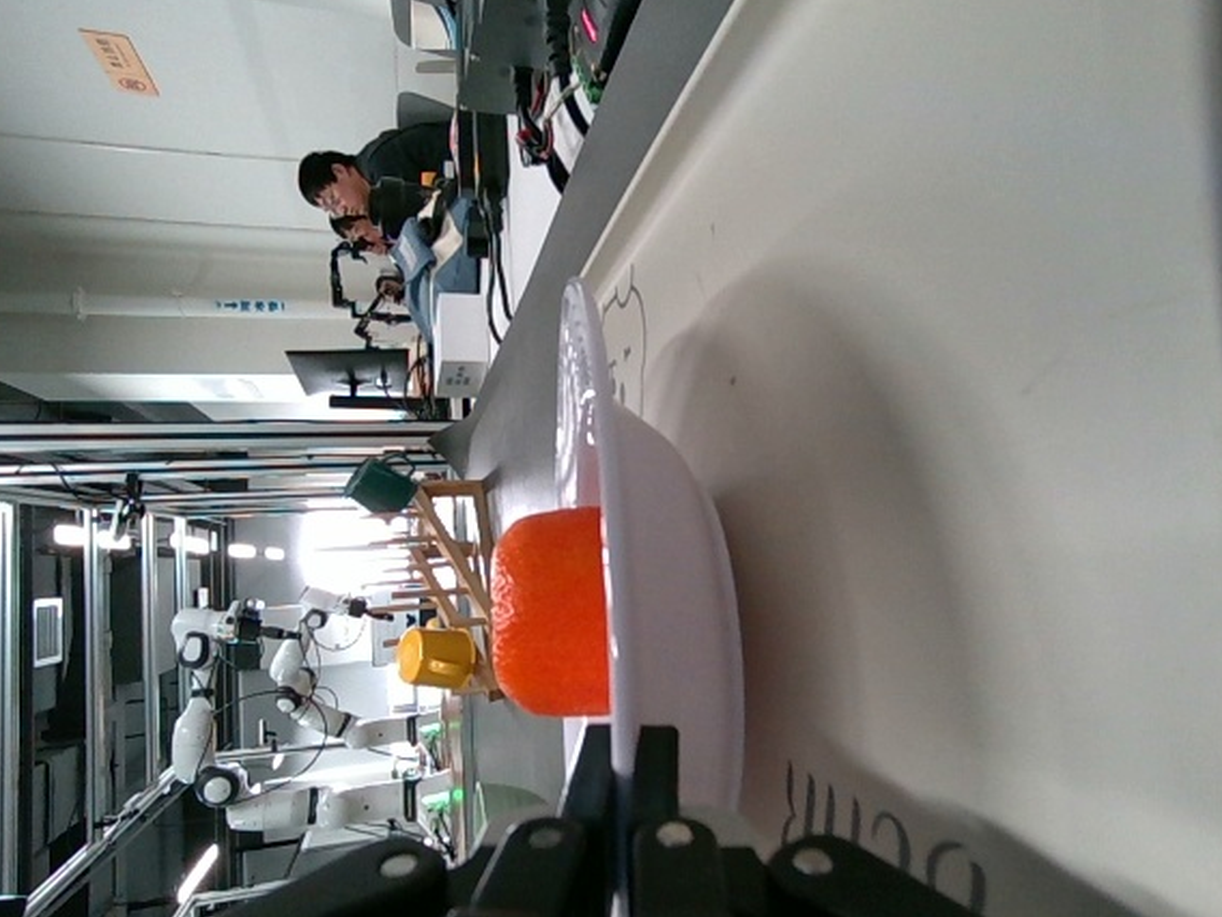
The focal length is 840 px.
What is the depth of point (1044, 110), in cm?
11.7
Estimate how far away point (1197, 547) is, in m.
0.09
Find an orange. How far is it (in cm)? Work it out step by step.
Position in the image: (553, 612)
Edges: (550, 513), (550, 715)
Size in pixels = 715 - 513 = 202 px
True size ~ 6.0 cm
Depth = focal length * true size / size in pixels = 840 * 6.0 / 202 = 25.0 cm
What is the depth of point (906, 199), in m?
0.15
